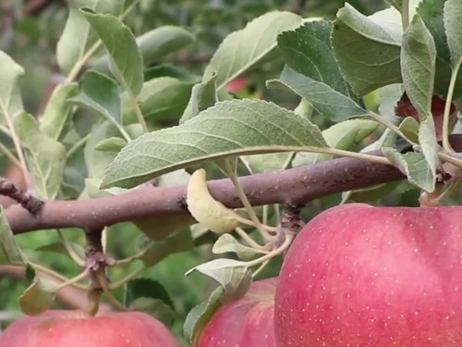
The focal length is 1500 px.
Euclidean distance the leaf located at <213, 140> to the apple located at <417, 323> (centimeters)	8.0
